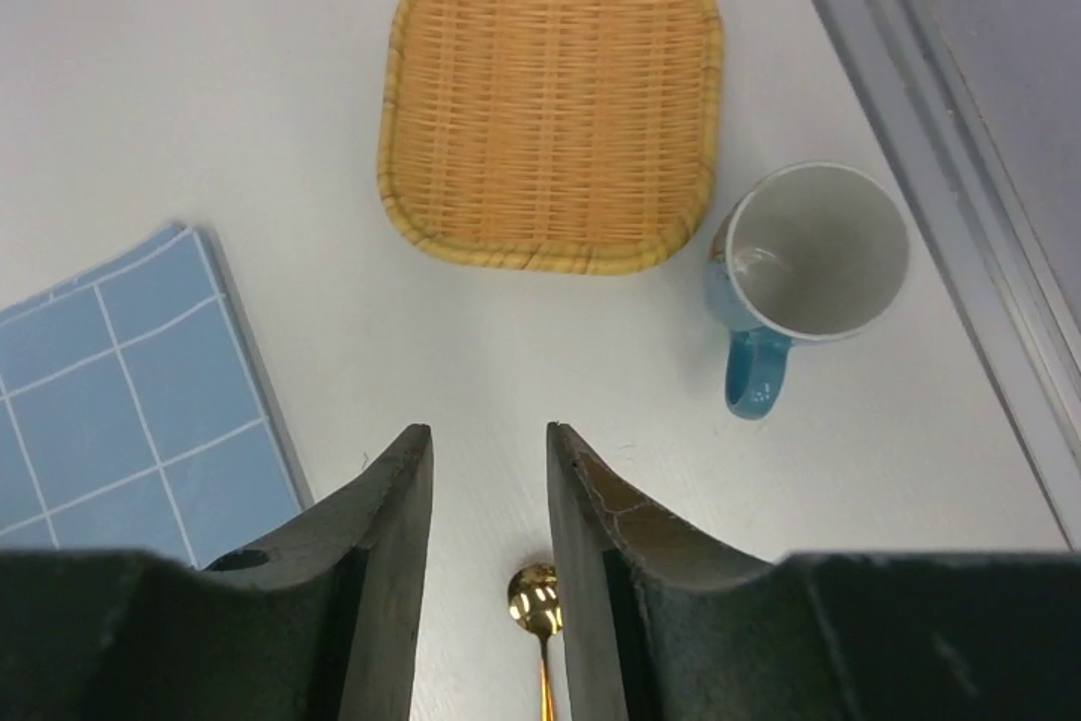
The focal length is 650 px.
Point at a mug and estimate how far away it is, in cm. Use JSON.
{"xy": [808, 254], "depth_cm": 36.5}
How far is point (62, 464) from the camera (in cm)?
41.8
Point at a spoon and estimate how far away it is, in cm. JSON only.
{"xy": [535, 585], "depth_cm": 38.0}
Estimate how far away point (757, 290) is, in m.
0.387
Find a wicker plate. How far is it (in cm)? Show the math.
Location: (547, 150)
Edge pixels: (380, 137), (715, 137)
Apparent size = 715 - 380 = 335 px
Actual size ≈ 19.7 cm
Depth = focal length · actual size / apparent size = 650 · 19.7 / 335 = 38.2 cm
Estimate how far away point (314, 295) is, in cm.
41.2
